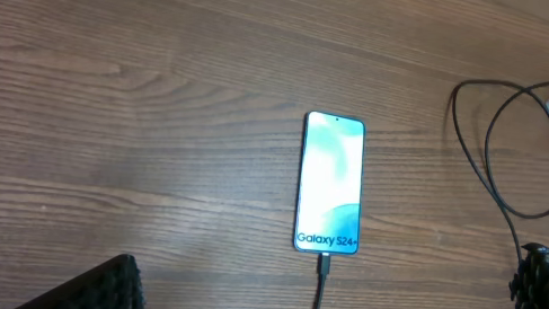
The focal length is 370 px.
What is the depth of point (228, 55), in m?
0.415
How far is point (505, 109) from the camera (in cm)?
56.5
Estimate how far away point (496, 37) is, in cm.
59.5
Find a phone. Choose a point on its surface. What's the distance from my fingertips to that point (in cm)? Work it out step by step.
Where the fingertips would meet: at (313, 274), depth ≈ 9.5 cm
Phone: at (333, 151), depth ≈ 42.7 cm
Forward = object depth − fingertip depth = 42.7 − 9.5 = 33.2 cm
Right of the fingertips ≈ 1.9 cm
Down from the fingertips ≈ -2.6 cm
Straight-line distance = √(forward² + right² + down²) = √(33.2² + 1.9² + (-2.6)²) = 33.4 cm
